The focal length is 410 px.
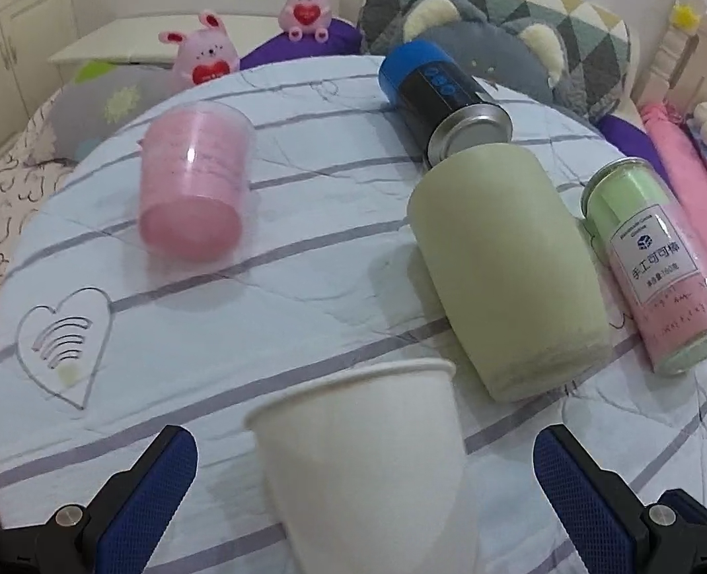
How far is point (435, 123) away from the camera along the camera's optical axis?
9.54 inches

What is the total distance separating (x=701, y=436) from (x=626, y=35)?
100.8 cm

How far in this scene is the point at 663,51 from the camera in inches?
28.21

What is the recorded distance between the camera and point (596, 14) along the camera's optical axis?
0.704 m

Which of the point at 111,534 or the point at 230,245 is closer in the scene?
the point at 111,534

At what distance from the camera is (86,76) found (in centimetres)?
87.6

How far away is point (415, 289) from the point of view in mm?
209

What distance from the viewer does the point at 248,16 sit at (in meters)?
1.133

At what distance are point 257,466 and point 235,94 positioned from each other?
29.7cm

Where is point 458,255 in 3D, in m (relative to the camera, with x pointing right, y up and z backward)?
(0.044, 0.014, -0.168)

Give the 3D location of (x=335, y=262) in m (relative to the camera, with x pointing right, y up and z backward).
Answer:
(-0.009, 0.013, -0.213)

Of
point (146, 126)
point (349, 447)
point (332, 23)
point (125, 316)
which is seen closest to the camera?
point (349, 447)

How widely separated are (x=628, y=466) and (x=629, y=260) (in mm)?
118

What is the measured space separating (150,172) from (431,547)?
0.196 meters

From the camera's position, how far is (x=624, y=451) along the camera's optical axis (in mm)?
161

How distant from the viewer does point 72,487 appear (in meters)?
0.128

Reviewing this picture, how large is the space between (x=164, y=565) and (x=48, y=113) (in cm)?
129.6

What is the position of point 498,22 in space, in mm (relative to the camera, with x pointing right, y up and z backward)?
(324, 612, -746)

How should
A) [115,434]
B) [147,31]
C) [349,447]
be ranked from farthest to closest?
[147,31] → [115,434] → [349,447]

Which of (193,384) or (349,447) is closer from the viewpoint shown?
(349,447)

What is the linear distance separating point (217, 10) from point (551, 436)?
5.097 ft

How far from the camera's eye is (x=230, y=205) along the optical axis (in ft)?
0.595

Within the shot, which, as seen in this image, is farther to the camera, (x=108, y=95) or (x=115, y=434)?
(x=108, y=95)
